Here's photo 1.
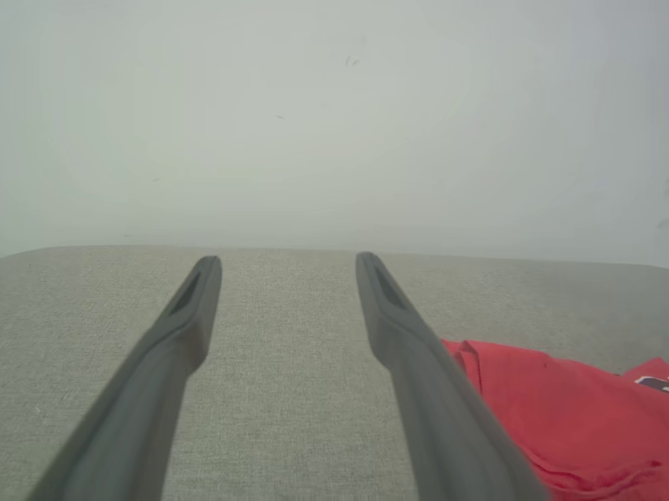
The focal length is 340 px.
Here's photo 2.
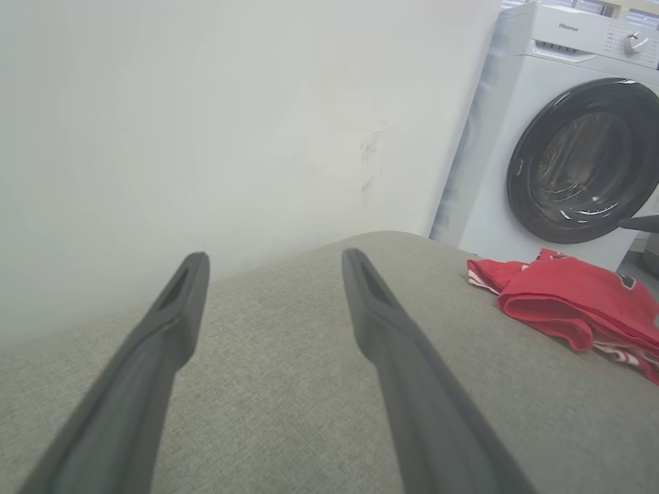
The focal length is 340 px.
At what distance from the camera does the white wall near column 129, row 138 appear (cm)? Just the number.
35.4
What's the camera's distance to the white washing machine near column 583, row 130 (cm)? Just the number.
103.8
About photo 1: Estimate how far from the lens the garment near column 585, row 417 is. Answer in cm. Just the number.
22.1
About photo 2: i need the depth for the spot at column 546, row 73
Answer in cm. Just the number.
96.0
